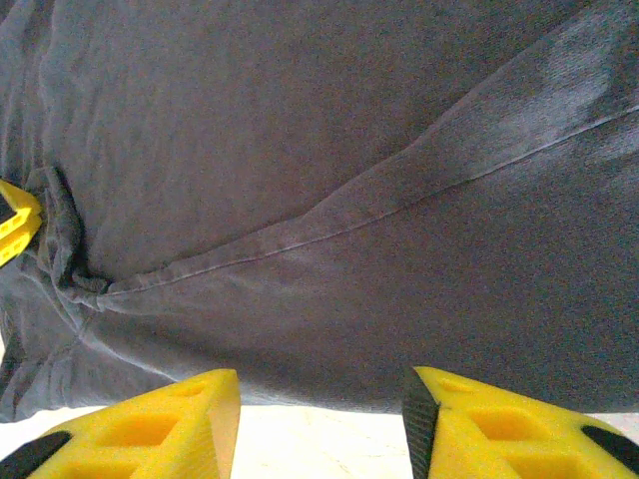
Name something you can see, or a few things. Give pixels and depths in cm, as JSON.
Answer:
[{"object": "hem", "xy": [329, 374], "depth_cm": 20.8}]

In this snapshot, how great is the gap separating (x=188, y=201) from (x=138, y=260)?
0.248 ft

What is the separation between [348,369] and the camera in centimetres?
20.2

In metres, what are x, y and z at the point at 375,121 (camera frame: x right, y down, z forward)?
(0.027, -0.052, 0.171)

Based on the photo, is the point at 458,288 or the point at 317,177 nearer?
the point at 458,288

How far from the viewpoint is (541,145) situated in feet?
0.461

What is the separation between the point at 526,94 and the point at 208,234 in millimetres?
181

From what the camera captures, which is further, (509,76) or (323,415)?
(323,415)

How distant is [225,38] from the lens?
206 mm

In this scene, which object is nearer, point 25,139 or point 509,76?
point 509,76

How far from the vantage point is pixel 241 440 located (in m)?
0.263

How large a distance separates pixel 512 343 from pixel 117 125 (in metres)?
0.272

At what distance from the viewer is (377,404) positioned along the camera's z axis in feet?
0.647

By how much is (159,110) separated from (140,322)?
0.506 feet

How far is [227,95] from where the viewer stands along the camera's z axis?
21.2cm

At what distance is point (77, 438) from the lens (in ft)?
0.202

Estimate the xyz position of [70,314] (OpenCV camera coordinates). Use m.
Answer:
(-0.212, 0.064, 0.337)

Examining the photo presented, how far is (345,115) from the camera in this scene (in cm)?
17.8
